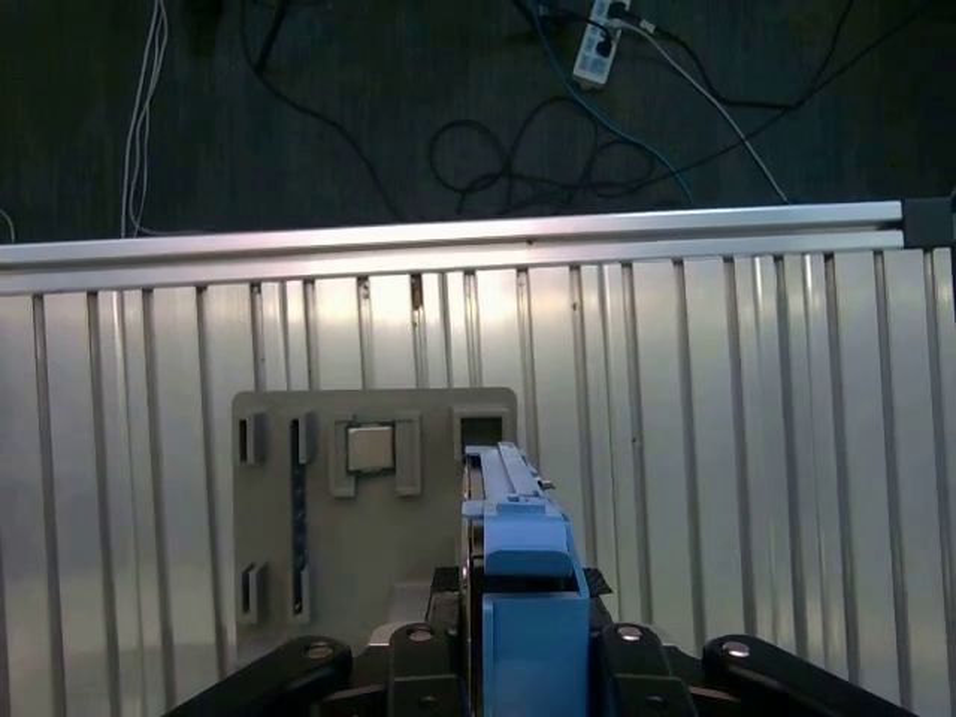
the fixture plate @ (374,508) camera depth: 43.1 centimeters
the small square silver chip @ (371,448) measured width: 3.3 centimeters
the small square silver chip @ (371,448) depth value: 42.2 centimeters
